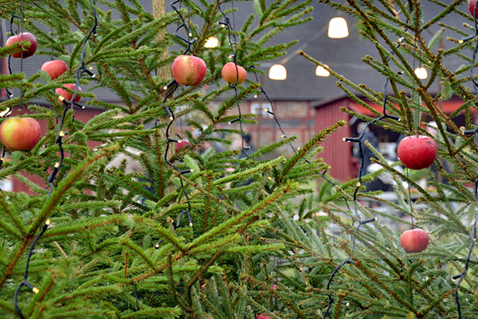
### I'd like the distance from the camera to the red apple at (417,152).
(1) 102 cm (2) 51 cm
1

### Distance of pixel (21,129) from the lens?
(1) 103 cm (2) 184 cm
1

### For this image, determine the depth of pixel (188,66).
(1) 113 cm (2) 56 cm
1

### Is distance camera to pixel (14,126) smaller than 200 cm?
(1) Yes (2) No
1

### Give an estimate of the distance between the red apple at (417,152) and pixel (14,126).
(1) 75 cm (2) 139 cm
1

